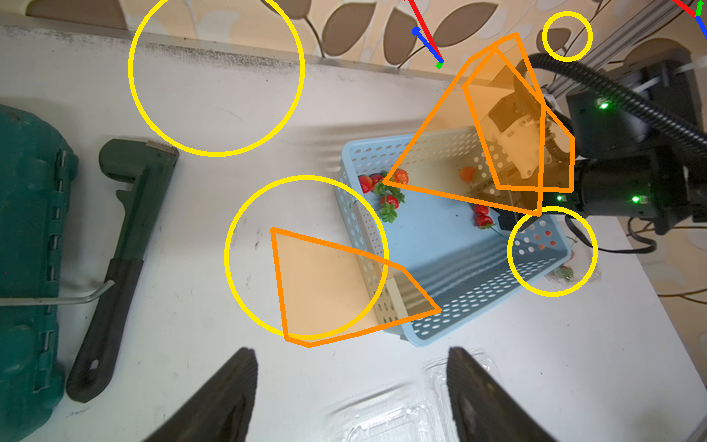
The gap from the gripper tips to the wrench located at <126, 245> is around 0.25 m.
